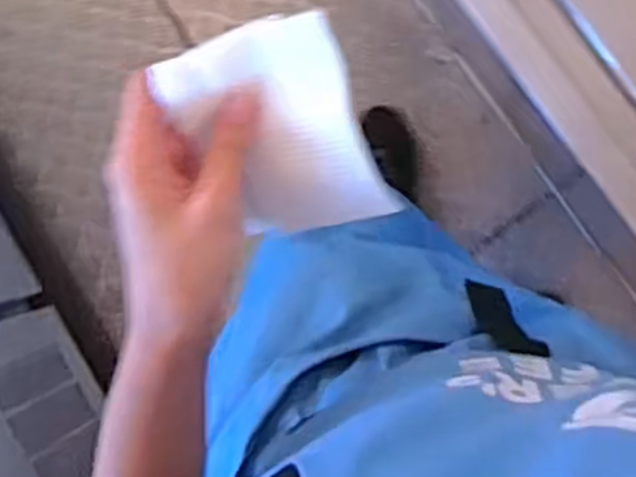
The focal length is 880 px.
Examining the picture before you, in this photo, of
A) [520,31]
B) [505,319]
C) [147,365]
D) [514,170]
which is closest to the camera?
[147,365]

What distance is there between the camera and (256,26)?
0.41 m

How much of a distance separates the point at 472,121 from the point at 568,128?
2.819 feet

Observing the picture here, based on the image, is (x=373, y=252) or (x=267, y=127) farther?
(x=373, y=252)

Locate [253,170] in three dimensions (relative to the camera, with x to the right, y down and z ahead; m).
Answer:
(-0.033, -0.036, 0.459)

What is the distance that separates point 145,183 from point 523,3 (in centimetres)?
30.6

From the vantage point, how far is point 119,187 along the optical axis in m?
0.43

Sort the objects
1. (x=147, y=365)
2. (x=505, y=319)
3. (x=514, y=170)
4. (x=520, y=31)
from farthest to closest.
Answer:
(x=514, y=170), (x=505, y=319), (x=520, y=31), (x=147, y=365)

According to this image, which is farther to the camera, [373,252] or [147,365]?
[373,252]

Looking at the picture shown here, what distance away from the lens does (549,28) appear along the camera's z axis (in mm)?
589

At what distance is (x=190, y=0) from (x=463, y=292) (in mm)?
986

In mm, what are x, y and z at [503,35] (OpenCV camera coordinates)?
(128, -139, 587)

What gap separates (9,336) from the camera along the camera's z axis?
1.35 metres

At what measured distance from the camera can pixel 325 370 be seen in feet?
1.86

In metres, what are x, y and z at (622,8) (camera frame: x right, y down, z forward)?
(0.229, -0.172, 0.630)

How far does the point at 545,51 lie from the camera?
587mm

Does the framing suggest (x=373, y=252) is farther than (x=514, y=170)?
No

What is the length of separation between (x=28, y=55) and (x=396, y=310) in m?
1.15

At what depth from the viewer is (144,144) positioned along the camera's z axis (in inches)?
17.02

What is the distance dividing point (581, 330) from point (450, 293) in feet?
0.33

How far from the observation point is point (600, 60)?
1.926 ft

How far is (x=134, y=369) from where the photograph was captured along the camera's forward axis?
1.430 feet

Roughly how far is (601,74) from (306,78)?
0.26 m
